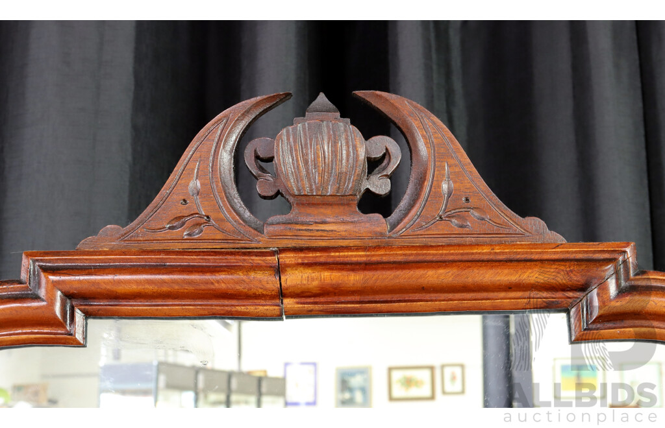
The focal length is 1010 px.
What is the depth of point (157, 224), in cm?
120.2
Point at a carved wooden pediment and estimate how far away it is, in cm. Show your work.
Position in the image: (325, 187)
Edge pixels: (78, 247), (560, 237)
Size in the image = √((560 - 78)² + (247 - 237)²) = 482 px
Actual size ≈ 57.6 cm
Distance = focal length × actual size / size in the image = 1010 × 57.6 / 482 = 120.7 cm
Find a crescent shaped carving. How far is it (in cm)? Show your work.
Position in the image: (199, 192)
Edge pixels: (111, 248), (288, 92)
Size in the image = √((288 - 111)² + (248 - 92)²) = 236 px
Actual size ≈ 28.4 cm
Distance = focal length × actual size / size in the image = 1010 × 28.4 / 236 = 121.5 cm
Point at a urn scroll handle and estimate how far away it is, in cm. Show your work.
Position in the image: (258, 169)
Edge pixels: (256, 138), (269, 198)
Size in the image = √((269 - 256)² + (198 - 138)²) = 61 px
Actual size ≈ 7.4 cm
Distance = focal length × actual size / size in the image = 1010 × 7.4 / 61 = 122.5 cm
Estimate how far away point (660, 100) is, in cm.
157.3
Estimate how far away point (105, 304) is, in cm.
118.0
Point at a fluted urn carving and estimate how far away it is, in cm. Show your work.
Position in the image: (323, 173)
Edge pixels: (245, 155), (389, 189)
Size in the image = √((389 - 245)² + (189 - 155)²) = 148 px
Actual size ≈ 17.6 cm
Distance = focal length × actual size / size in the image = 1010 × 17.6 / 148 = 120.1 cm
